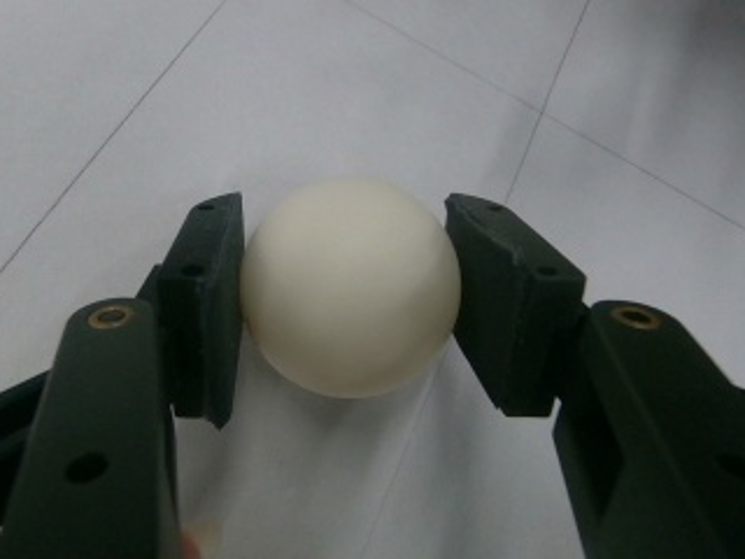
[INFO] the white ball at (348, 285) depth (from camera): 8.6 centimeters
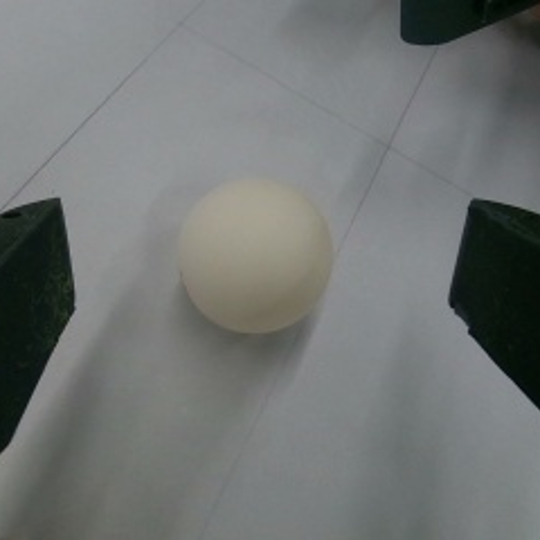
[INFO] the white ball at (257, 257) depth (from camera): 11.0 centimeters
